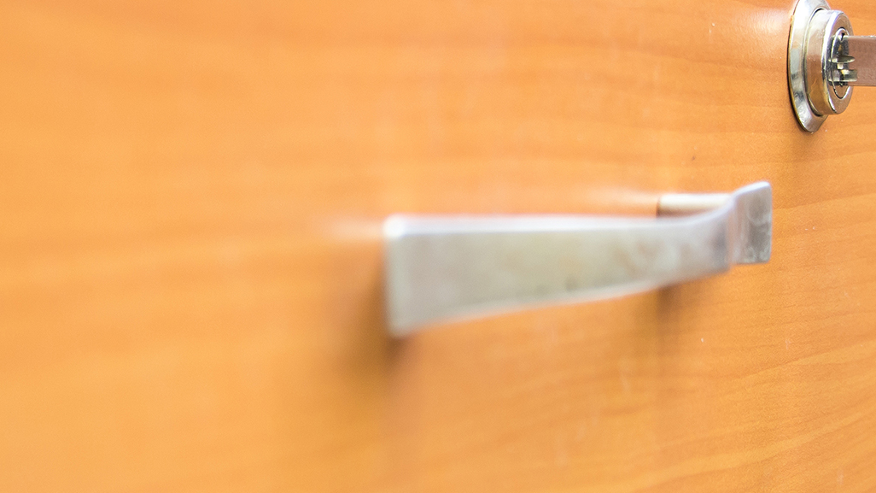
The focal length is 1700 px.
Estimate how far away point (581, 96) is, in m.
0.265
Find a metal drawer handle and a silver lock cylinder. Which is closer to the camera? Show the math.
Metal drawer handle: pixel (564, 256), depth ≈ 23.9 cm
Silver lock cylinder: pixel (829, 61), depth ≈ 31.3 cm
Comparison: 23.9 < 31.3
Closer to the camera: metal drawer handle
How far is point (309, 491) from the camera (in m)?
0.232
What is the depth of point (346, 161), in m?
0.233
